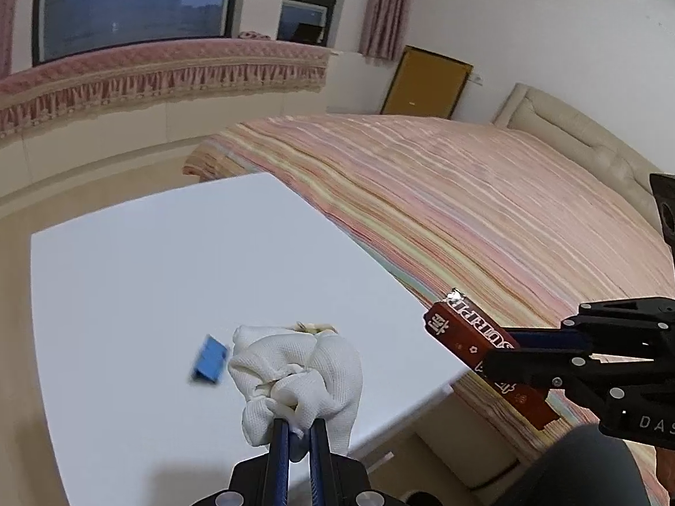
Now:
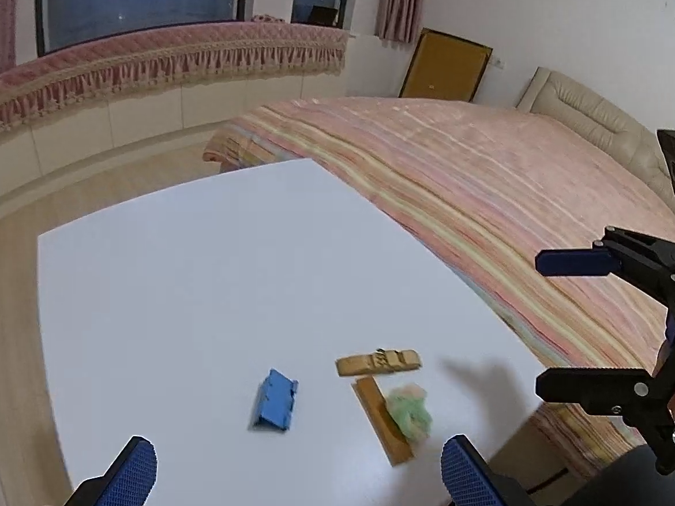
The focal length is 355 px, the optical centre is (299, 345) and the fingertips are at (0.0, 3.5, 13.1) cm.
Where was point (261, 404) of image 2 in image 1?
[198, 362]
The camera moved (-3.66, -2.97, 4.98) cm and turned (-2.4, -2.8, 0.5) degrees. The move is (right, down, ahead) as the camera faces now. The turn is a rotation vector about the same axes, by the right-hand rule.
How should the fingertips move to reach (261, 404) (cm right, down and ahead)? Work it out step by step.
In image 1: (198, 362)
Lens distortion: small
Corrected for the turn = (198, 362) rotated by (2.4, 2.8, -0.5) degrees = (217, 348)
Disparity in y = 348 - 404 = -56 px
Pixels from centre = 348 - 345 = 3 px
Depth = (focal length × move down - pixels from centre × move ahead) / disparity = (355 × (-2.97) - 3 × 4.98) / (-56) = (-1054.35 - 14.94) / (-56) = -1069.29 / (-56) = 19.1 cm
Right of the camera = (x - centre x) × depth / focal length = (261 - 299) × 19.1 / 355 = -2.0 cm
Down from the camera = (y - centre y) × depth / focal length = (404 - 345) × 19.1 / 355 = 3.2 cm
Offset = (right, down, depth) - fingertips = (-2.0, 3.2, 19.1) - (0.0, 3.5, 13.1) = (-2.0, -0.3, 6.0) cm
Between the fingers? no
